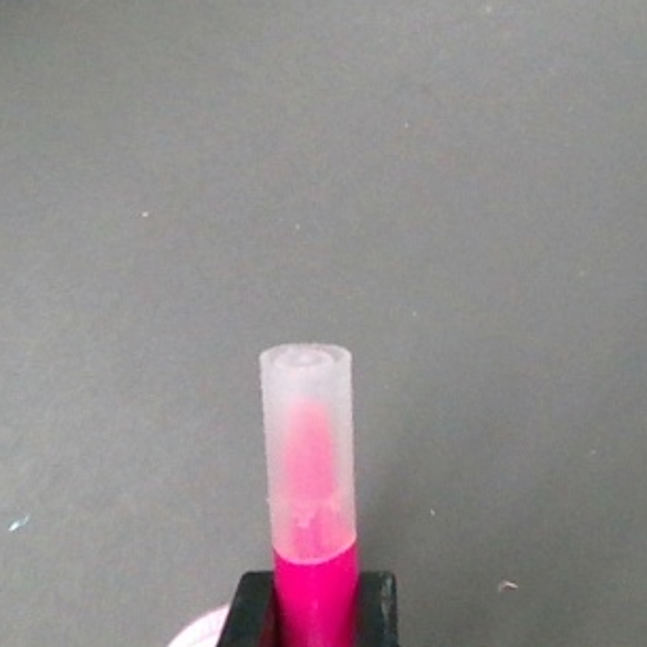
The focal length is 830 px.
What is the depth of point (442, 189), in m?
0.384
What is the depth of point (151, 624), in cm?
32.3
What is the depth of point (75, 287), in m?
0.344
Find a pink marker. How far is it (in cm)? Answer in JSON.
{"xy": [306, 378], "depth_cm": 13.3}
